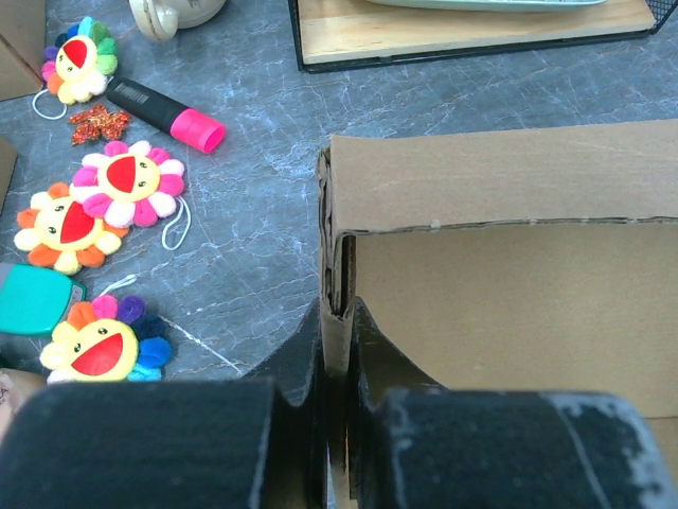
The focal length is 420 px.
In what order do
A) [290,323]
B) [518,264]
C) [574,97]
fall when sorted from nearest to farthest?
[518,264] → [290,323] → [574,97]

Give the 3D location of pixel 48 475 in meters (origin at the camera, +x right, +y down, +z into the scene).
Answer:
(-0.022, 0.016, 0.031)

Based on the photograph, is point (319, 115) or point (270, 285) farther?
point (319, 115)

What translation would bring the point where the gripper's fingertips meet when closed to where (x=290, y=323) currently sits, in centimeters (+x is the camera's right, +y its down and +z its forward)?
(-3.3, 2.4, 11.4)

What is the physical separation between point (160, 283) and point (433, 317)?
0.612 feet

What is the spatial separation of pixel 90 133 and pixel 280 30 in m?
0.18

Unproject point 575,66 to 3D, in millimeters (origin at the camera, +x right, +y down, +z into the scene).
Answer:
(187, -154, 334)

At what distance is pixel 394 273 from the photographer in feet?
0.58

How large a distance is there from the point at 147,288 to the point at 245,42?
0.23 metres

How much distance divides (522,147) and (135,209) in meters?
0.25

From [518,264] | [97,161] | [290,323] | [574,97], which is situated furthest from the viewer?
[574,97]

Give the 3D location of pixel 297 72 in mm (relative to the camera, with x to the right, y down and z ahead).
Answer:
(-40, -151, 340)

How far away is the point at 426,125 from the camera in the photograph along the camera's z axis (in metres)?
0.32

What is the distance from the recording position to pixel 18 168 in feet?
1.03

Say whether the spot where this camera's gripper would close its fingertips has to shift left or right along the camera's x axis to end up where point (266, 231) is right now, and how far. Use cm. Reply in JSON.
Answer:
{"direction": "left", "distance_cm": 5.3}

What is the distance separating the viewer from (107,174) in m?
0.28

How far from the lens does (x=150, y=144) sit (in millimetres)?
305

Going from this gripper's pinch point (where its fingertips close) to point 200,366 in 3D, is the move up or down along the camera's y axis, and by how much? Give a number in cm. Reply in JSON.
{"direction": "down", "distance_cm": 4.9}

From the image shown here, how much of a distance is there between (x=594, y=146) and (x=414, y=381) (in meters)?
0.09

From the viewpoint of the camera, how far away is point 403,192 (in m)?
0.10

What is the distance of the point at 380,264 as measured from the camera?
176mm

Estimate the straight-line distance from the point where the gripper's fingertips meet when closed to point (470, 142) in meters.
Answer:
0.07

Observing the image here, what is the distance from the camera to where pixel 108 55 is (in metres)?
0.33

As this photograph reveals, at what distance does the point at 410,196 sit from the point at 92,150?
1.027ft

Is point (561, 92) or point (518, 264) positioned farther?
point (561, 92)

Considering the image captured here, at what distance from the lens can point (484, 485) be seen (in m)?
0.03

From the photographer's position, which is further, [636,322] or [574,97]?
[574,97]
